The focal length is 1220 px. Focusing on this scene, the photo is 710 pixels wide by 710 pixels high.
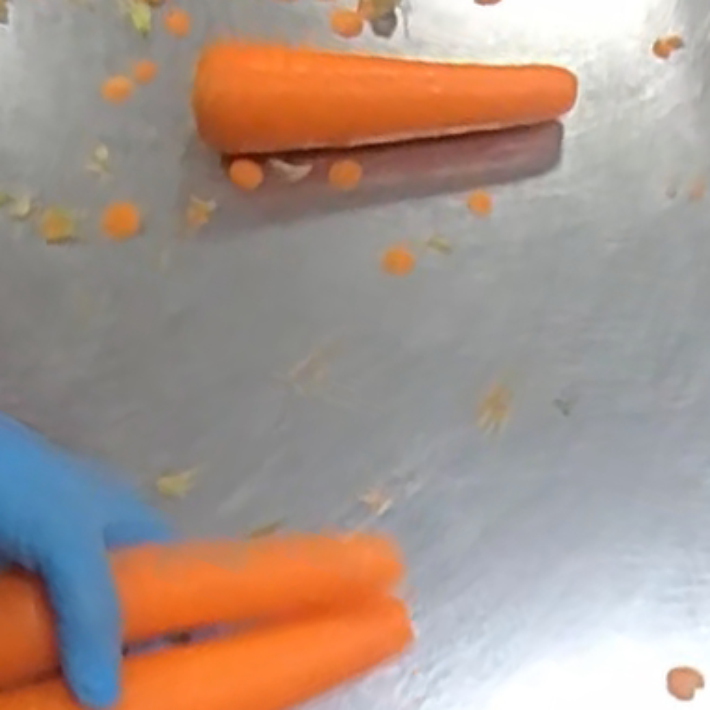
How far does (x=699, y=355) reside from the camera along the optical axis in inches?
22.44

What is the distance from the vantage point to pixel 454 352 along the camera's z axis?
1.842 ft

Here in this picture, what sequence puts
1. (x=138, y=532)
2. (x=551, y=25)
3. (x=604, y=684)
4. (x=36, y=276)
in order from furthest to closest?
(x=551, y=25)
(x=36, y=276)
(x=604, y=684)
(x=138, y=532)

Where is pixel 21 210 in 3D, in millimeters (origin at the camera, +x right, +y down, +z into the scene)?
(-160, -69, 576)

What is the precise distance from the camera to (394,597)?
45.1 centimetres

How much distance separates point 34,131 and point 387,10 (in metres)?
0.191

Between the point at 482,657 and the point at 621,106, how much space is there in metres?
0.284

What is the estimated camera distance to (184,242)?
0.576 m

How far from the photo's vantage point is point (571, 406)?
556 mm

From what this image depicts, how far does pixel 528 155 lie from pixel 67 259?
0.231 meters

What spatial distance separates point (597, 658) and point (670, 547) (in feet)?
0.187

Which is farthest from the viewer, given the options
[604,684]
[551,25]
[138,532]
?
[551,25]

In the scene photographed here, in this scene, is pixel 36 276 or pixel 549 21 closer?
pixel 36 276

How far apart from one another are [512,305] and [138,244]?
0.586 feet

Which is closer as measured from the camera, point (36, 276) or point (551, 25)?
point (36, 276)

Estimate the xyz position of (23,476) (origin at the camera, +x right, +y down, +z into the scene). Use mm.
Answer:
(-115, 42, 419)

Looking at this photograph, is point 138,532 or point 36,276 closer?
point 138,532

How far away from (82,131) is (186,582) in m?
0.256

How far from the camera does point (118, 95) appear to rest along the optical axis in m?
0.599

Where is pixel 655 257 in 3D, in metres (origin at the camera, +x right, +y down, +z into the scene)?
(0.143, -0.047, 0.589)

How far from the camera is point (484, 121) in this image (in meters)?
0.590

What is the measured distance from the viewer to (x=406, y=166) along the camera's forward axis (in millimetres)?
601

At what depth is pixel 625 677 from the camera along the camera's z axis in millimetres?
510
